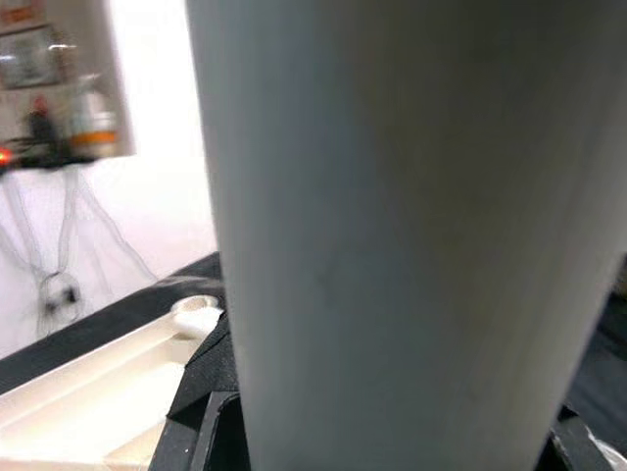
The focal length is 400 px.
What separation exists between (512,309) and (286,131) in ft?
0.112

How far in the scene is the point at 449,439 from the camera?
5.6 cm

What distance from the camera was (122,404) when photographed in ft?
1.443

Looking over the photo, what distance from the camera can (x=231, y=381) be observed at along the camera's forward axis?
0.069 m

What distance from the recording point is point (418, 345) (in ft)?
0.161

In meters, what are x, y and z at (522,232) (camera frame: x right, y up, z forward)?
(0.023, 0.000, 0.043)

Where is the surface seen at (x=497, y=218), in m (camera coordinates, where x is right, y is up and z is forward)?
(0.020, 0.001, 0.042)

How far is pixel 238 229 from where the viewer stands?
2.04 inches

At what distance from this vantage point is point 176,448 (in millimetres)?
60

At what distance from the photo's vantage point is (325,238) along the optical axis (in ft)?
0.150

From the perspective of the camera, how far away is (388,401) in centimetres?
5.3

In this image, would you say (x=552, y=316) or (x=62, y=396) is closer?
(x=552, y=316)

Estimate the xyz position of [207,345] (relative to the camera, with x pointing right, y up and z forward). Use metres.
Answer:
(-0.021, -0.022, 0.077)

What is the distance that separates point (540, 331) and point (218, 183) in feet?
0.149

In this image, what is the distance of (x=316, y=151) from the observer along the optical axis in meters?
0.042

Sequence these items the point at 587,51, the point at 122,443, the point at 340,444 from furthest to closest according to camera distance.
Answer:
the point at 122,443
the point at 340,444
the point at 587,51

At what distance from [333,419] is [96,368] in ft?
1.664

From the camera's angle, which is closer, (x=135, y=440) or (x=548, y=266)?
(x=548, y=266)

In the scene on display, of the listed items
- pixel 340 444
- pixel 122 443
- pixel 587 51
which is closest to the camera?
pixel 587 51

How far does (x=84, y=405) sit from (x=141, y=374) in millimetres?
70

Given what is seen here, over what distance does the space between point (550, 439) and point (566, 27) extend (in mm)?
60

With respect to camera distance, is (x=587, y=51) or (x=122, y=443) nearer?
(x=587, y=51)
